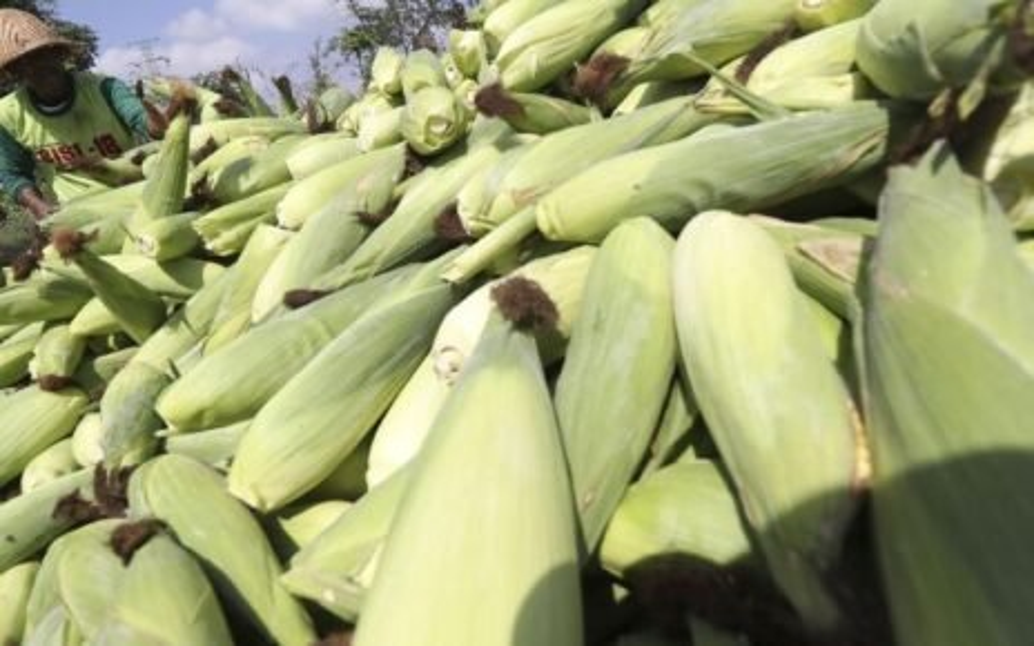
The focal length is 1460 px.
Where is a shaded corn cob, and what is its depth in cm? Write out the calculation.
Location: (769, 399)
Endpoints: (711, 212), (832, 627)
Size in pixels = sqrt((832 - 711)**2 + (627 - 212)**2) = 432 px
Real size ~ 22.0 cm
Distance = focal length * real size / size in pixels = 1460 * 22.0 / 432 = 74.4 cm
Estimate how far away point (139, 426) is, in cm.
108.5
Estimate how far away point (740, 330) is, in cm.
77.2
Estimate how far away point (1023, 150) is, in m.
0.81
